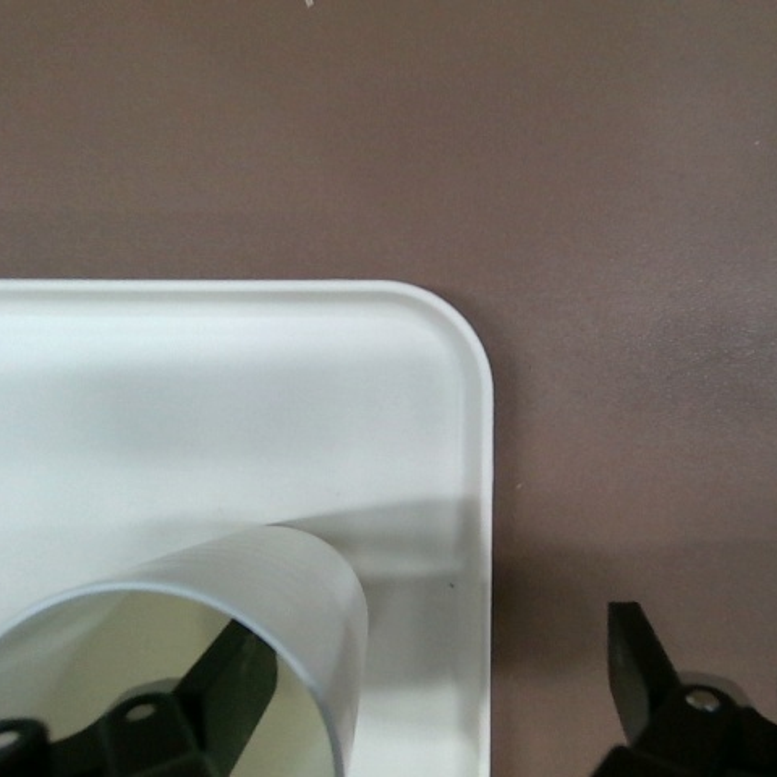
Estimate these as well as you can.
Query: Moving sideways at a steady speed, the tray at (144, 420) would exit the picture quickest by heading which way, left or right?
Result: left
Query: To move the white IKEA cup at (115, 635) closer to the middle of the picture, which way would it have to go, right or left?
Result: right
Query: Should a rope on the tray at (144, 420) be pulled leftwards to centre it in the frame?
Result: no
